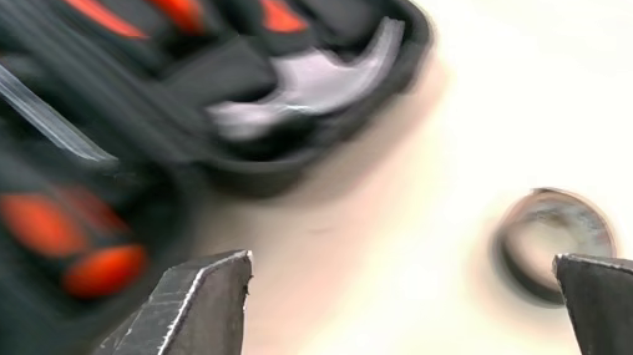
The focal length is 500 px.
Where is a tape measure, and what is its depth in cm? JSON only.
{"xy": [553, 223], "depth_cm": 22.2}
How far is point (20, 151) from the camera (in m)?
0.188
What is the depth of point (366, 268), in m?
0.208
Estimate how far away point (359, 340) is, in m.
0.194
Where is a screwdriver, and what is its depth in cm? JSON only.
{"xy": [60, 224], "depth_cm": 17.2}
